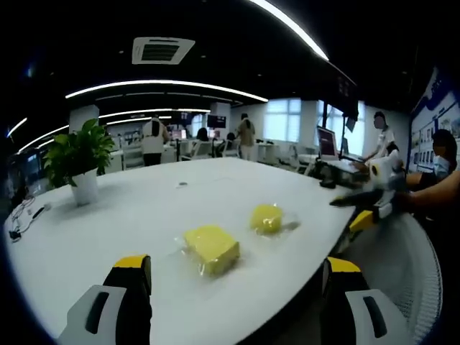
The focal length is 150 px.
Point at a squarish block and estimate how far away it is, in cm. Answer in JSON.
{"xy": [210, 248], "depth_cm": 23.2}
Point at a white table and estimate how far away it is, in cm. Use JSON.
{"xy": [144, 208], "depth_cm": 41.1}
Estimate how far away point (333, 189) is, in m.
0.672
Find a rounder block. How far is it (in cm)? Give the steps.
Pixel: (267, 218)
Edge pixels: (251, 217), (281, 221)
Span in pixels = √((281 − 251)² + (221 − 217)²) = 30 px
Physical span ≈ 6.9 cm
Distance from the camera = focal length × physical span ÷ span in pixels = 150 × 6.9 ÷ 30 = 34.5 cm
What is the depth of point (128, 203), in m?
0.431
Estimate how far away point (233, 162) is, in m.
1.213
